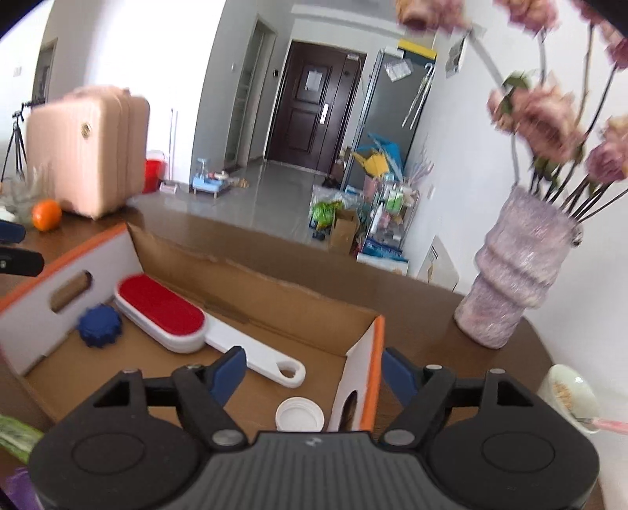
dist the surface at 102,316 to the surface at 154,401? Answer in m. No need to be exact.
Just about 0.24 m.
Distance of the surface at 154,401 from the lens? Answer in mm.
The depth is 78 mm.
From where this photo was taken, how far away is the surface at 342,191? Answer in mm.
About 2740 mm from the camera.
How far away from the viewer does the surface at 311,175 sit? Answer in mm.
About 4179 mm from the camera.
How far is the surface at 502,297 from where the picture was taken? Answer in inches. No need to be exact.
I'd say 14 in.
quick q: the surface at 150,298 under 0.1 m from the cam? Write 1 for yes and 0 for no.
0
